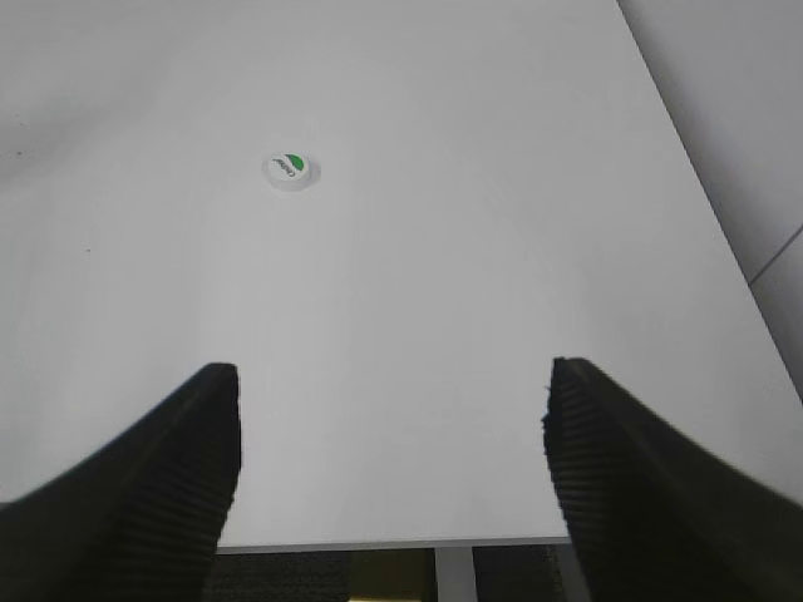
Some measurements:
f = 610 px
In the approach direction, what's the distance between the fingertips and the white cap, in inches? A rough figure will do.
About 14 in.
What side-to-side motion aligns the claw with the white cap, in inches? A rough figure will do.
Left 3 in.
